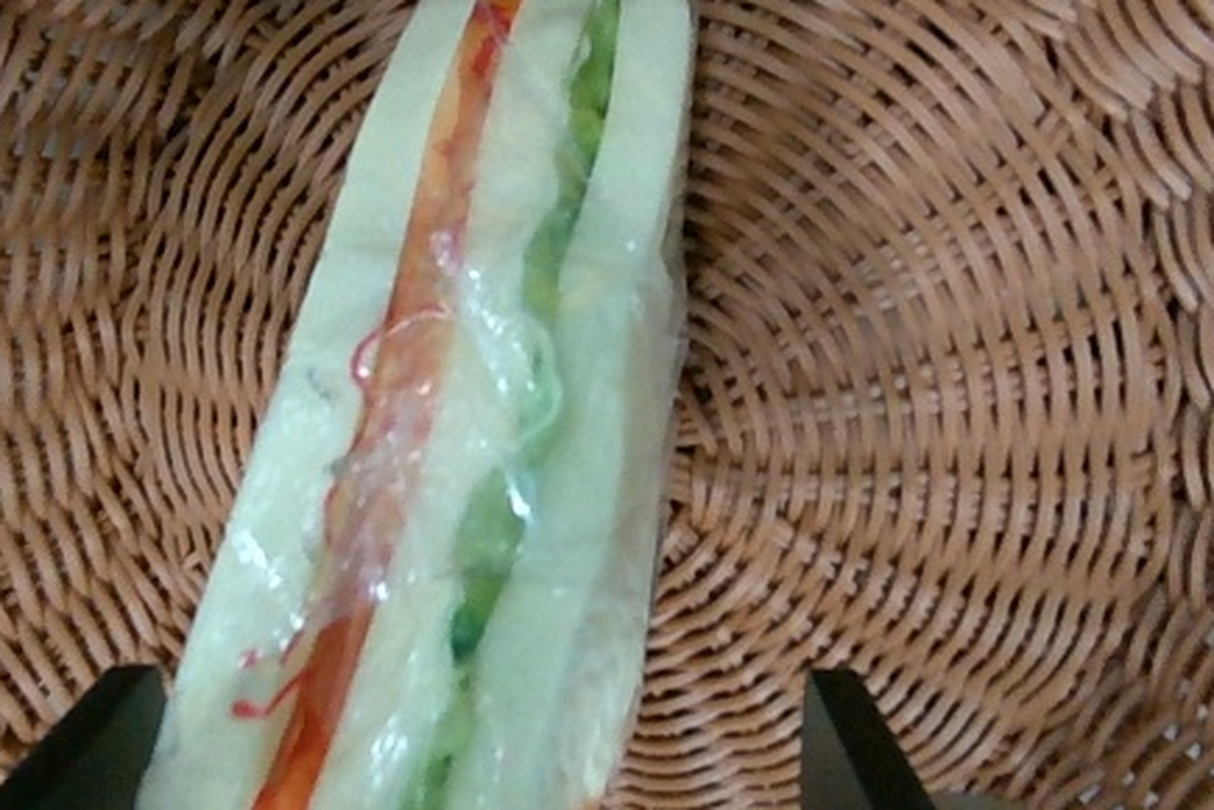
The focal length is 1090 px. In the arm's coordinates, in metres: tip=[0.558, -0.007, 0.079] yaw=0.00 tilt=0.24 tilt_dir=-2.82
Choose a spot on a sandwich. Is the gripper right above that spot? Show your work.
Sandwich: pixel (470, 462)
Where the gripper would land: (493, 682)
Offset right in the picture ≈ 0.004 m
Offset up in the picture ≈ 0.042 m
Picture right, in the arm's axes = (cos(yaw), sin(yaw)) = (cos(0.00), sin(0.00)) = (1.000, 0.000)
Picture up, in the arm's axes = (-sin(yaw), cos(yaw)) = (0.000, 1.000)
Move = offset right * picture right + offset up * picture up = 0.004 * (1.000, 0.000) + 0.042 * (0.000, 1.000) = (0.004, 0.042) m
Goal = tip + move = (0.558, -0.007) + (0.004, 0.042) = (0.562, 0.035) m
Length of the move = sqrt(0.004^2 + 0.042^2) = 0.042 m
Lined up (within 0.02 m)? 0.042 >= 0.02, so no
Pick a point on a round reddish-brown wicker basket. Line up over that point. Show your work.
Round reddish-brown wicker basket: pixel (1070, 208)
Where the gripper would land: (493, 682)
Offset right in the picture ≈ 0.089 m
Offset up in the picture ≈ 0.065 m
Picture right, in the arm's axes = (cos(yaw), sin(yaw)) = (cos(0.00), sin(0.00)) = (1.000, 0.000)
Picture up, in the arm's axes = (-sin(yaw), cos(yaw)) = (0.000, 1.000)
Move = offset right * picture right + offset up * picture up = 0.089 * (1.000, 0.000) + 0.065 * (0.000, 1.000) = (0.089, 0.065) m
Goal = tip + move = (0.558, -0.007) + (0.089, 0.065) = (0.647, 0.058) m
Length of the move = sqrt(0.089^2 + 0.065^2) = 0.110 m
Lined up already (within 0.02 m)? 0.110 >= 0.02, so no
